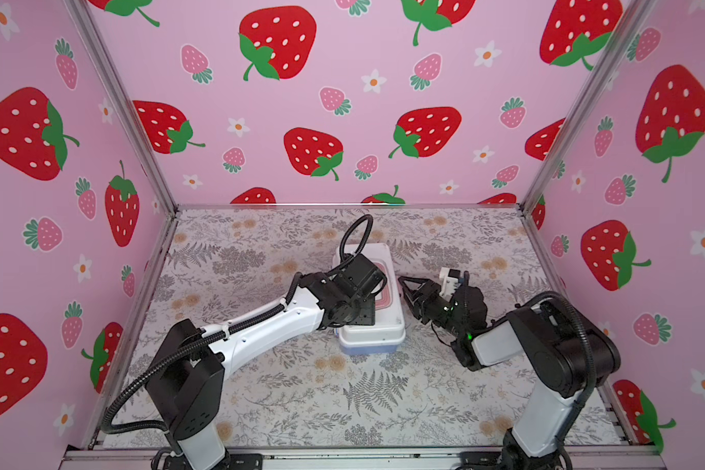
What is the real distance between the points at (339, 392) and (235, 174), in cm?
72.3
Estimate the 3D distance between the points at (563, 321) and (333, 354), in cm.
51.4
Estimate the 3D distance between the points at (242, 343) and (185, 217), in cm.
84.5
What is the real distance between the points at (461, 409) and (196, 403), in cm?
63.2
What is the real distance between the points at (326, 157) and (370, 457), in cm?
80.1
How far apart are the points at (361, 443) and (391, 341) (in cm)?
22.3
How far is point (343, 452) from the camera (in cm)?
78.8
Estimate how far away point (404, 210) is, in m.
1.24
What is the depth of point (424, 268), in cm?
108.5
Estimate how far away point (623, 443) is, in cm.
81.3
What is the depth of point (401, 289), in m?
0.91
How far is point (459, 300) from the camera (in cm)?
76.2
